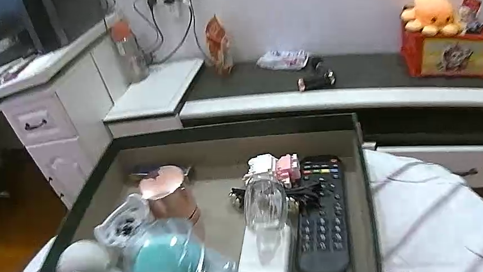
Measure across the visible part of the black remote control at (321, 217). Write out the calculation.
True size ≈ 4.3 cm
Edge pixels: (298, 217), (346, 217)
Size in pixels = 346 - 298 = 48 px
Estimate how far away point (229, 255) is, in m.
0.308
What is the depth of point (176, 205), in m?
0.321
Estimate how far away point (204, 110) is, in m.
1.134
